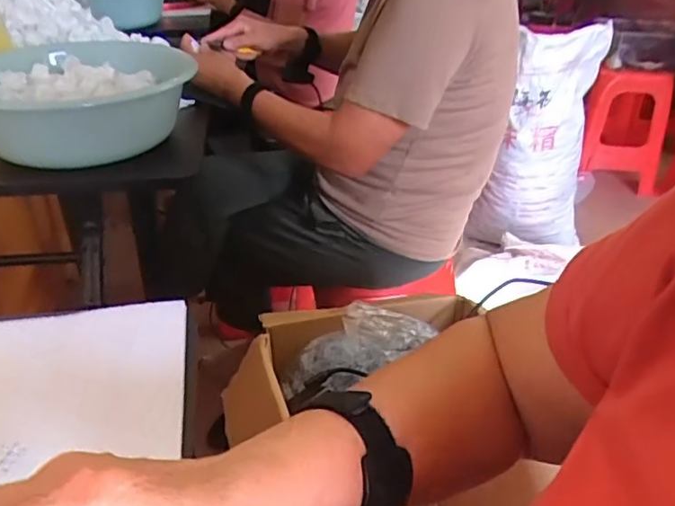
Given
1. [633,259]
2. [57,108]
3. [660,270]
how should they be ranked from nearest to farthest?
1. [660,270]
2. [633,259]
3. [57,108]

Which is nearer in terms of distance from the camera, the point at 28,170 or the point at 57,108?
the point at 57,108

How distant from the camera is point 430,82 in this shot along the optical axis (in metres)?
1.030

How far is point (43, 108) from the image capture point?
1.862 ft

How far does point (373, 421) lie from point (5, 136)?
1.770 ft

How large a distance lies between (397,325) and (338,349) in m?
0.076

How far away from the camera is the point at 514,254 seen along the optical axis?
1.624 metres

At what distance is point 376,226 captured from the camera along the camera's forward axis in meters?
0.937

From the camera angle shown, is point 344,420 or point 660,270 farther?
point 344,420

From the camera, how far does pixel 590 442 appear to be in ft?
0.814

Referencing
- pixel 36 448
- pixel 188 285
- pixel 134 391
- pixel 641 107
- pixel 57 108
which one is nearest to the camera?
pixel 36 448

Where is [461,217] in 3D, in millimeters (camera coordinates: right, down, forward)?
(199, -58, 939)

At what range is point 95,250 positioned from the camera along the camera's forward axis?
2.582 ft

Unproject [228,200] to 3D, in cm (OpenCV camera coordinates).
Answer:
(-20.1, -9.6, 104.8)

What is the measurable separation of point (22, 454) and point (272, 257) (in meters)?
0.749

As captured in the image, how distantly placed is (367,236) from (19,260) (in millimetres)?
519

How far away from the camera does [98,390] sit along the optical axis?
35.2 centimetres

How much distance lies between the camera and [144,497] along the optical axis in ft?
0.598

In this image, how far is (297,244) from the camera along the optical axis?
3.332 ft

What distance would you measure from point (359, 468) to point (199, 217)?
0.833 metres

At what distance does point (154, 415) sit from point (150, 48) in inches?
23.62

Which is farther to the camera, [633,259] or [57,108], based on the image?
[57,108]

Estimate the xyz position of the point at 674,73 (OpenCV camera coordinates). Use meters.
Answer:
(1.417, -0.759, 2.513)
